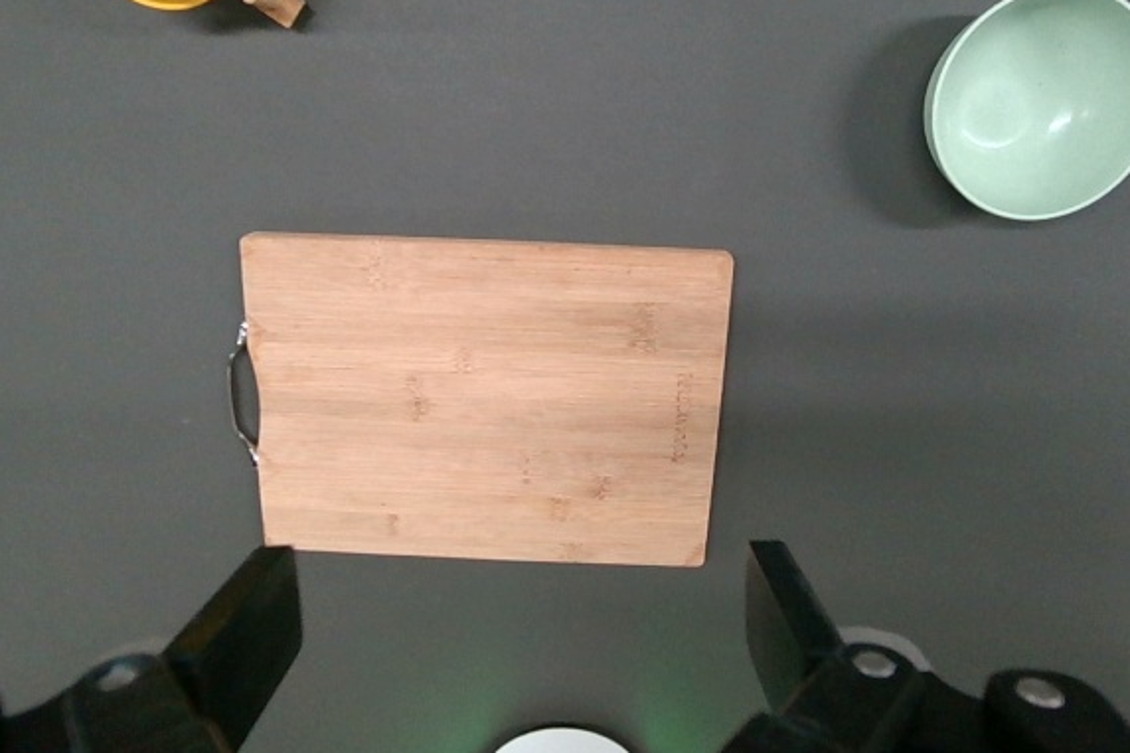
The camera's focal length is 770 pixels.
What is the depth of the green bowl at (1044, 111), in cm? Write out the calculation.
Actual size ≈ 13.1 cm
Edge pixels: (971, 24), (1123, 176)
Apparent size = √((1123 − 971)² + (176 − 24)²) = 215 px
Distance from the camera = focal length × actual size / apparent size = 770 × 13.1 / 215 = 46.9 cm
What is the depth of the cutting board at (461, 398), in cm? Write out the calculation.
Actual size ≈ 32.3 cm
Edge pixels: (259, 391), (717, 408)
Apparent size = √((717 − 259)² + (408 − 391)²) = 458 px
Distance from the camera = focal length × actual size / apparent size = 770 × 32.3 / 458 = 54.3 cm
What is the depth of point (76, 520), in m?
0.58
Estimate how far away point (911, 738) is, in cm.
9.6
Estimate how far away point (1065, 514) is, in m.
0.57
